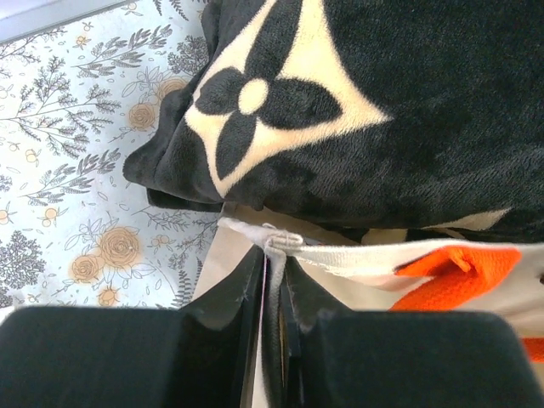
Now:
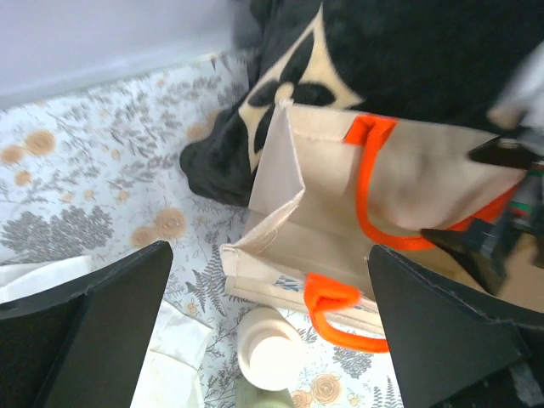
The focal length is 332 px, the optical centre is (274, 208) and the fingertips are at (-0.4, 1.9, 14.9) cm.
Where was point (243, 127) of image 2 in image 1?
[197, 142]
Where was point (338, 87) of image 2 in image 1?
[347, 91]
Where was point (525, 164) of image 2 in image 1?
out of view
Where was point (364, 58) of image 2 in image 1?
[398, 36]
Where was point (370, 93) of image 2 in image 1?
[402, 107]
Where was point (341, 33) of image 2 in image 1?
out of view
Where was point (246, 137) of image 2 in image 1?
[204, 155]
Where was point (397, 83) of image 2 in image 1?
[453, 88]
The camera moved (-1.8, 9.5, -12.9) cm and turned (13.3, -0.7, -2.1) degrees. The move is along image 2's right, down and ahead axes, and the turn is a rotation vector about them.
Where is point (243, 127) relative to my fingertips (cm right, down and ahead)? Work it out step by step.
In image 1: (197, 142)
Lens distortion: small
Corrected for the turn = (197, 142) rotated by (-13.3, 0.7, 2.1) degrees = (204, 217)
Shift in y = 217 − 127 = 90 px
Pixels from centre = 217 − 208 = 9 px
Depth = (focal length × move down − pixels from centre × move ahead) ÷ shift = (332 × 9.5 − 9 × (-12.9)) ÷ 90 = (3154 − (-116.1)) ÷ 90 = 3270.1 ÷ 90 = 36.3 cm
Right of the camera = (x − centre x) × depth ÷ focal length = (243 − 274) × 36.3 ÷ 332 = -3.4 cm
Down from the camera = (y − centre y) × depth ÷ focal length = (127 − 208) × 36.3 ÷ 332 = -8.9 cm
From the fingertips = (right, down, depth) − fingertips = (-3.4, -8.9, 36.3) − (-0.4, 1.9, 14.9) = (-3.0, -10.8, 21.4) cm
Is that point where the fingertips would close? no
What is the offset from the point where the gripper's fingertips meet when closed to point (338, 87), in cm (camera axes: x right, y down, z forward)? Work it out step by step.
In image 1: (347, 91)
Lens distortion: small
Corrected for the turn = (347, 91) rotated by (-13.3, 0.7, 2.1) degrees = (350, 175)
Shift in y = 175 − 87 = 88 px
Pixels from centre = 175 − 208 = -33 px
Depth = (focal length × move down − pixels from centre × move ahead) ÷ shift = (332 × 9.5 − (-33) × (-12.9)) ÷ 88 = (3154 − 425.7) ÷ 88 = 2728.3 ÷ 88 = 31.0 cm
Right of the camera = (x − centre x) × depth ÷ focal length = (338 − 274) × 31.0 ÷ 332 = 6.0 cm
Down from the camera = (y − centre y) × depth ÷ focal length = (87 − 208) × 31.0 ÷ 332 = -11.3 cm
From the fingertips = (right, down, depth) − fingertips = (6.0, -11.3, 31.0) − (-0.4, 1.9, 14.9) = (6.4, -13.2, 16.1) cm
Is that point where the fingertips would close? no
